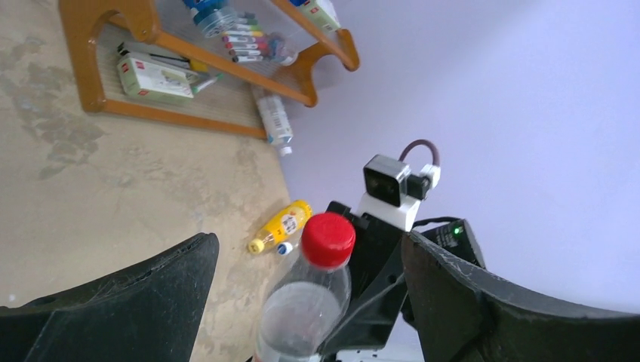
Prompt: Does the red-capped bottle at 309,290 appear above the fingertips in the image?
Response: No.

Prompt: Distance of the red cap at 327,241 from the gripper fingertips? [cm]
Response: The red cap at 327,241 lies roughly 4.0 centimetres from the fingertips.

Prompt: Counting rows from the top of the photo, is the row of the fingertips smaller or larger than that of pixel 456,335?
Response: The row number is smaller for the fingertips.

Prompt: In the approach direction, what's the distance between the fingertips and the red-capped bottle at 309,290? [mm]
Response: The forward distance from the fingertips along the gripper's pointing direction to the red-capped bottle at 309,290 is 7 millimetres.

